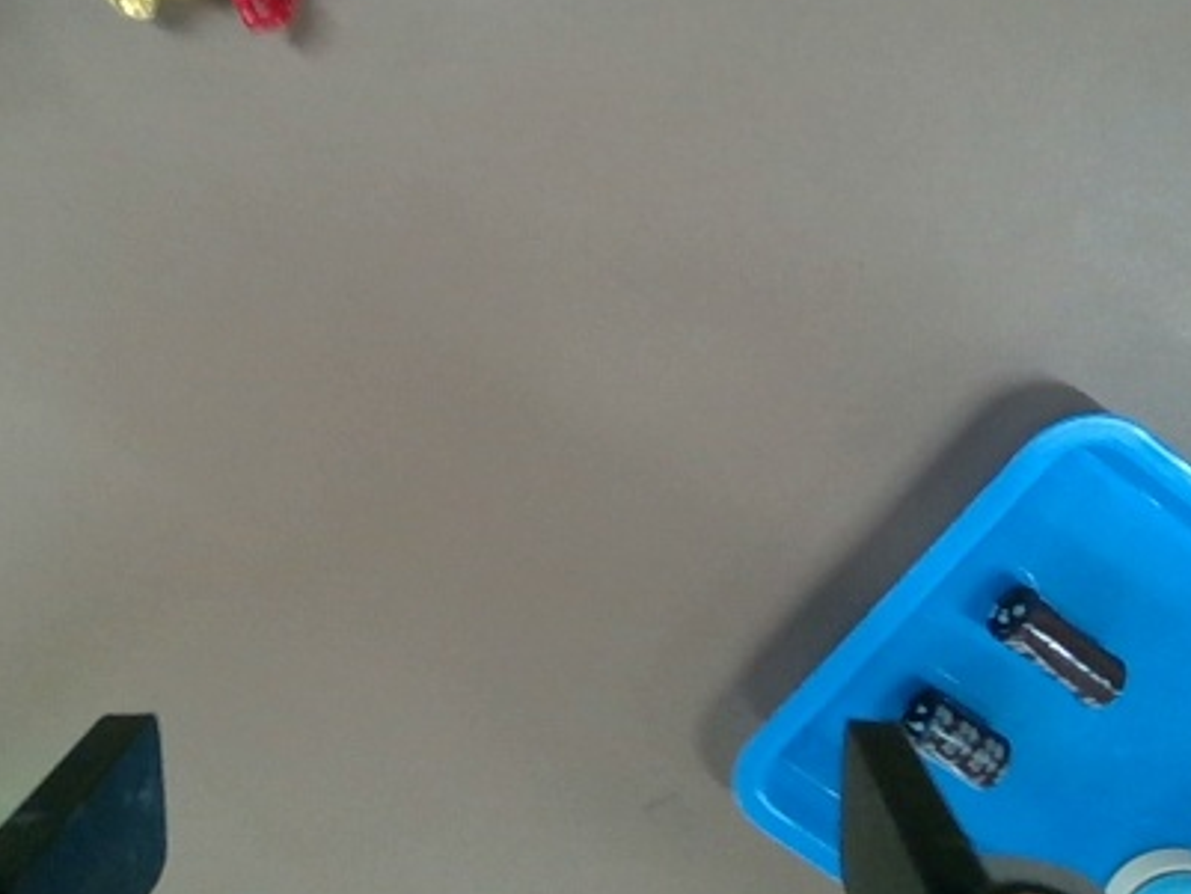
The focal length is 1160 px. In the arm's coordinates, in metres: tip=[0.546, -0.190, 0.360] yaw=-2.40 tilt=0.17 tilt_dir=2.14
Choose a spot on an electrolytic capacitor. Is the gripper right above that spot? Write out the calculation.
Electrolytic capacitor: pixel (1029, 628)
Going straight down, the gripper lands at: (574, 275)
Error right in the picture ≈ 0.209 m
Error up in the picture ≈ -0.163 m
Picture right, in the arm's axes = (cos(yaw), sin(yaw)) = (cos(-2.40), sin(-2.40)) = (-0.737, -0.675)
Picture up, in the arm's axes = (-sin(yaw), cos(yaw)) = (0.675, -0.737)
Move = error right × picture right + error up × picture up = 0.209 × (-0.737, -0.675) + (-0.163) × (0.675, -0.737) = (-0.264, -0.021) m
New position = tip + move = (0.546, -0.190) + (-0.264, -0.021) = (0.282, -0.211) m
Length of the move = √((-0.264)² + (-0.021)²) = 0.265 m
Lined up (within 0.02 m)? 0.265 ≥ 0.02, so no
